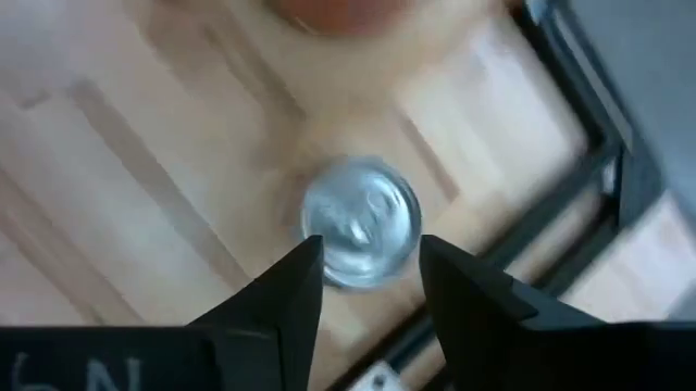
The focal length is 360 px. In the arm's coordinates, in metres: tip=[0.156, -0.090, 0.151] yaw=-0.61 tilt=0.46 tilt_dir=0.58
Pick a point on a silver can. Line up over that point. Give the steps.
Silver can: pixel (363, 266)
Spot straight below the gripper: (320, 230)
Gap right in the image ≈ 0.004 m
Gap up in the image ≈ -0.011 m
Image right, in the arm's axes = (cos(yaw), sin(yaw)) = (cos(-0.61), sin(-0.61)) = (0.820, -0.573)
Image up, in the arm's axes = (-sin(yaw), cos(yaw)) = (0.573, 0.820)
Move = gap right × image right + gap up × image up = 0.004 × (0.820, -0.573) + (-0.011) × (0.573, 0.820) = (-0.003, -0.011) m
Goal = tip + move = (0.156, -0.090) + (-0.003, -0.011) = (0.153, -0.101) m
Length of the move = √((-0.003)² + (-0.011)²) = 0.011 m
Lined up to begin with (within 0.02 m)? 0.011 < 0.02, so yes
